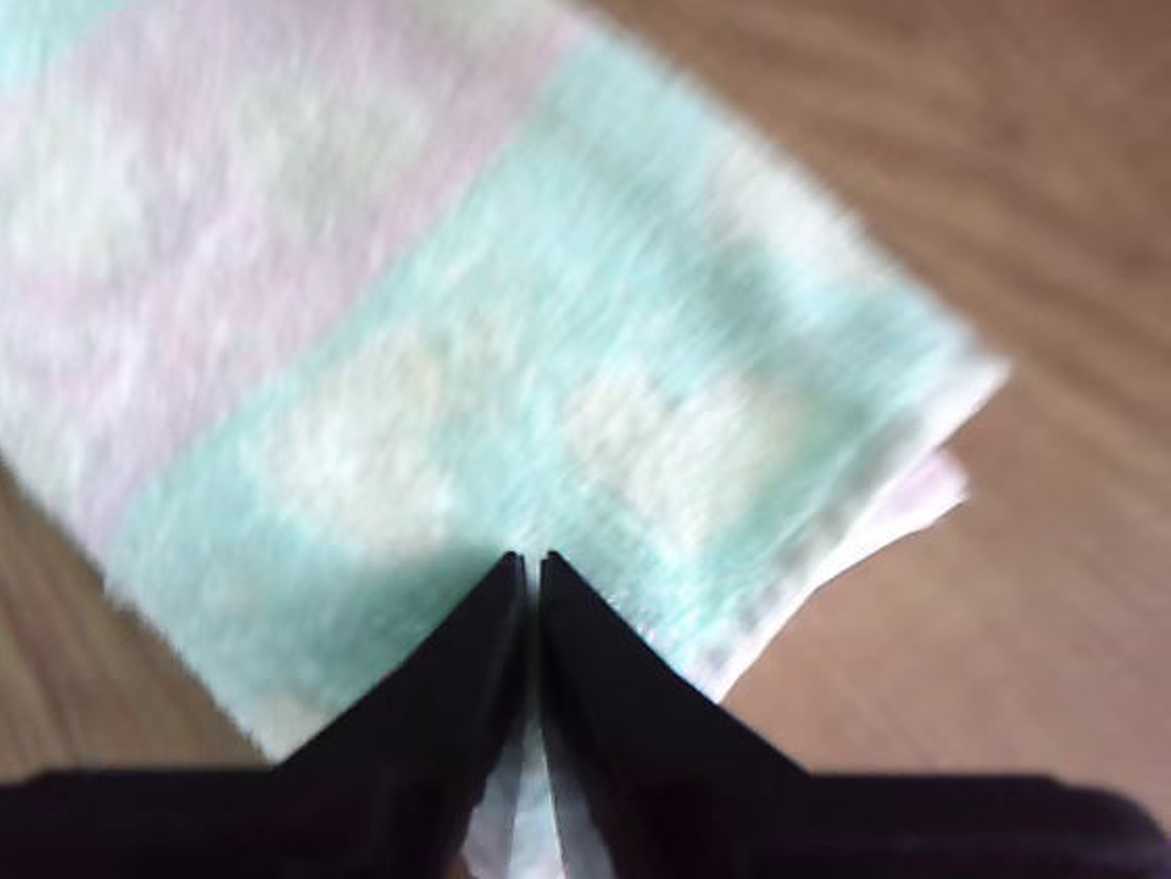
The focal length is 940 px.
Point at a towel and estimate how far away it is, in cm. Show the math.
Pixel: (360, 295)
Edge pixels: (69, 531), (575, 3)
Apparent size = √((575 - 69)² + (531 - 3)²) = 731 px
Real size ≈ 12.9 cm
Distance = focal length · real size / apparent size = 940 · 12.9 / 731 = 16.6 cm
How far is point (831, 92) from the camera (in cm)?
17.4
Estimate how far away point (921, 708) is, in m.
0.143
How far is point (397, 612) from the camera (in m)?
0.144
